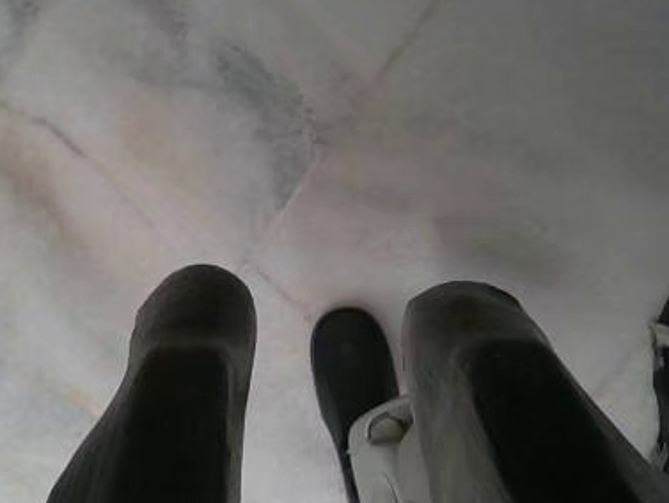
[request] Let me know the depth of the pale marble floor at (61, 146). In millimetres, please.
[reply] 625
[request] Let me know the depth of the spot at (153, 253). In millimetres, please.
[reply] 629
[request] Let me know the depth of the spot at (96, 130). In millimetres, please.
[reply] 626
[request] Let me know the depth of the spot at (384, 130). In millimetres, please.
[reply] 634
[request] Let me know the depth of the spot at (70, 278). In millimetres, please.
[reply] 627
[request] Let me know the depth of the spot at (590, 319). In millimetres, please.
[reply] 645
[request] Find the depth of the spot at (274, 400). In millimetres, please.
[reply] 635
